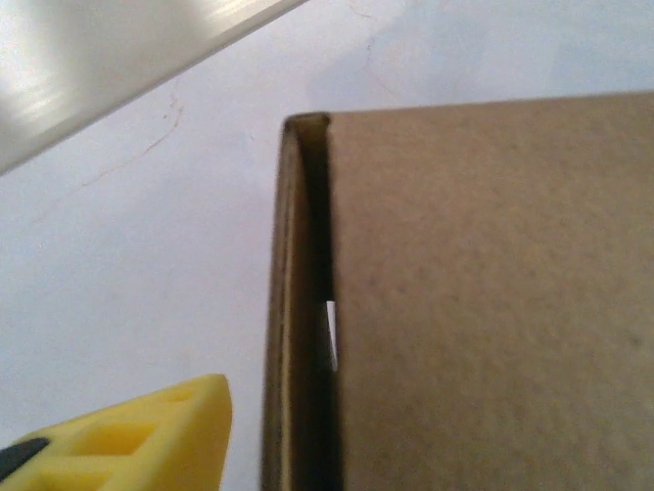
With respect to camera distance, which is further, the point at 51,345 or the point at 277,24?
the point at 277,24

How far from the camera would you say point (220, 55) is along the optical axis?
381 millimetres

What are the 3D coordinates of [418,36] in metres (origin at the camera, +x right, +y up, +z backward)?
(0.086, 0.198, -0.379)

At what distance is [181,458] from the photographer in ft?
0.216

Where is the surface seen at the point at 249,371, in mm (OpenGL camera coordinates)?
(-37, -61, -193)

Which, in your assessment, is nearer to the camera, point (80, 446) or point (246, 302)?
point (80, 446)

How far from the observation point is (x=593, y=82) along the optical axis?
0.317 meters

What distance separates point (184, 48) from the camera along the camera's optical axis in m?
0.395

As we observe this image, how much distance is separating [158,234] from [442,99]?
23.3 cm

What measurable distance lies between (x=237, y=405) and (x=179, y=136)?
0.703 feet

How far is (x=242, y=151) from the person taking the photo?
0.292 m

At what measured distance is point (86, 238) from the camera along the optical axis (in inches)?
9.91

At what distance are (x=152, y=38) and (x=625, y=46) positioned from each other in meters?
0.420

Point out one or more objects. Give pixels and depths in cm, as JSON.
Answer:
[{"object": "shiny metal rail", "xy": [102, 60], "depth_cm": 34.1}]

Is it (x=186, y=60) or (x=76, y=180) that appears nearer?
(x=76, y=180)

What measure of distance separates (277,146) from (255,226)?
0.249ft

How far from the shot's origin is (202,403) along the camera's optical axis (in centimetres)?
7.6

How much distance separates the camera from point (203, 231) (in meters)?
0.249
